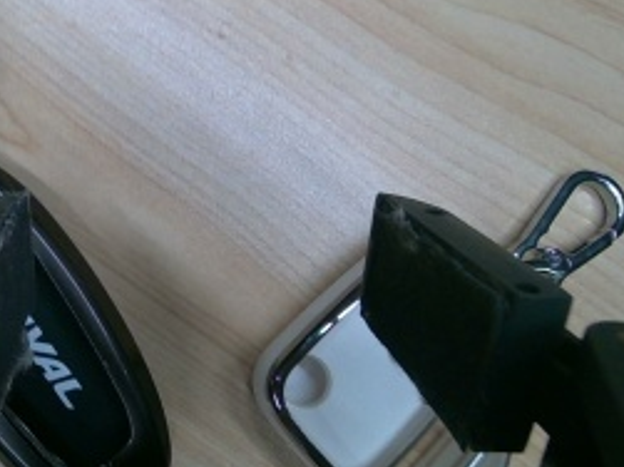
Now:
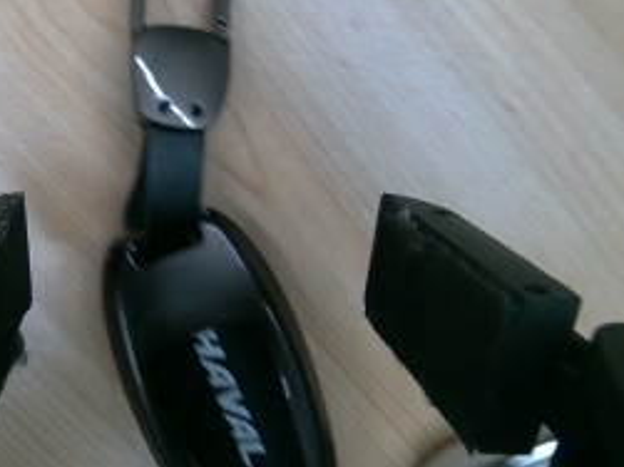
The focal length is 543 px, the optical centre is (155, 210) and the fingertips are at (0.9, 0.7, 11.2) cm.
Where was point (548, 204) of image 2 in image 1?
[282, 107]
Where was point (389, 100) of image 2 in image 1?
[117, 47]
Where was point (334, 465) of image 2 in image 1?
[155, 394]
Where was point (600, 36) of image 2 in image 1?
out of view
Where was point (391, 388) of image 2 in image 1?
[201, 305]
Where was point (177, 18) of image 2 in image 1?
out of view
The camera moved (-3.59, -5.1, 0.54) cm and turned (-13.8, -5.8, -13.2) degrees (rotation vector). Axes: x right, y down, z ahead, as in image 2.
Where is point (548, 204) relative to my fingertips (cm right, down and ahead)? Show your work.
In image 1: (282, 107)
Lens distortion: small
Corrected for the turn = (282, 107) rotated by (13.8, 5.8, 13.2) degrees = (392, 1)
Disparity in y = 1 − 204 = -203 px
Pixels from centre = 1 − 210 = -209 px
Depth = (focal length × move down − pixels from centre × move ahead) / disparity = (543 × (-5.1) − (-209) × 0.54) / (-203) = (-2769.3 − (-112.86)) / (-203) = -2656.44 / (-203) = 13.1 cm
Right of the camera = (x − centre x) × depth / focal length = (548 − 155) × 13.1 / 543 = 9.5 cm
Down from the camera = (y − centre y) × depth / focal length = (204 − 210) × 13.1 / 543 = -0.1 cm
Offset = (right, down, depth) − fingertips = (9.5, -0.1, 13.1) − (0.9, 0.7, 11.2) = (8.6, -0.8, 1.9) cm
Between the fingers? no
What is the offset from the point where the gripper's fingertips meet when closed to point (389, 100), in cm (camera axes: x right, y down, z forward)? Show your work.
In image 1: (117, 47)
Lens distortion: small
Corrected for the turn = (117, 47) rotated by (13.8, 5.8, 13.2) degrees = (229, -108)
Disparity in y = -108 − 100 = -208 px
Pixels from centre = -108 − 210 = -318 px
Depth = (focal length × move down − pixels from centre × move ahead) / disparity = (543 × (-5.1) − (-318) × 0.54) / (-208) = (-2769.3 − (-171.72)) / (-208) = -2597.58 / (-208) = 12.5 cm
Right of the camera = (x − centre x) × depth / focal length = (389 − 155) × 12.5 / 543 = 5.4 cm
Down from the camera = (y − centre y) × depth / focal length = (100 − 210) × 12.5 / 543 = -2.5 cm
Offset = (right, down, depth) − fingertips = (5.4, -2.5, 12.5) − (0.9, 0.7, 11.2) = (4.5, -3.2, 1.3) cm
Between the fingers? no
